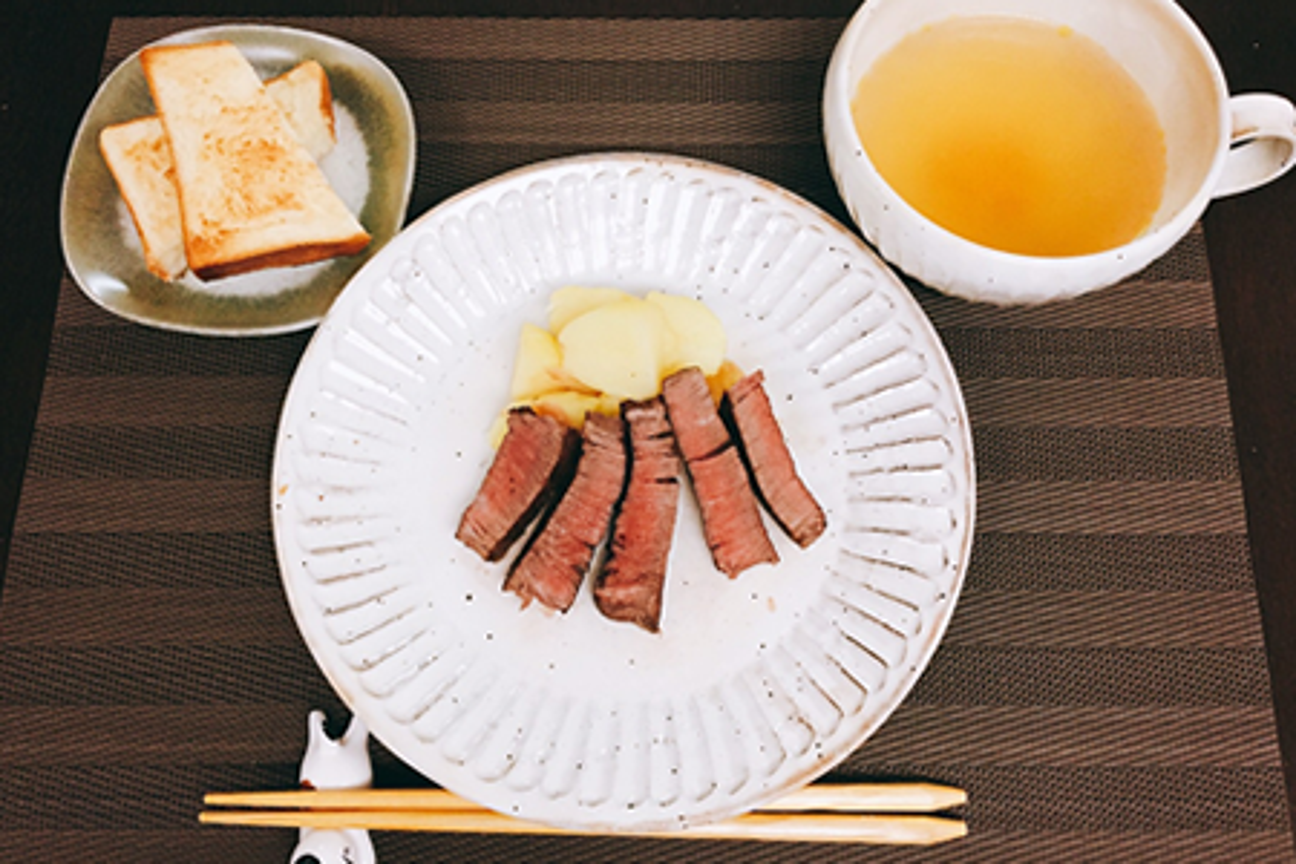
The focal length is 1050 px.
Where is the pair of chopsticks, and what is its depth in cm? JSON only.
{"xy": [764, 825], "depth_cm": 33.2}
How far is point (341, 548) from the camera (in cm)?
34.0
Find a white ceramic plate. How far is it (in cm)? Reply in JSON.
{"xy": [718, 632], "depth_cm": 33.7}
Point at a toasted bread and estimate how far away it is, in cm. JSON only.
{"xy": [159, 174], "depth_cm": 38.0}
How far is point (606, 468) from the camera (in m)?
0.35
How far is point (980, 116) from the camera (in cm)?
35.4
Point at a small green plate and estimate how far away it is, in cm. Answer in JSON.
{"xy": [263, 292], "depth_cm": 37.5}
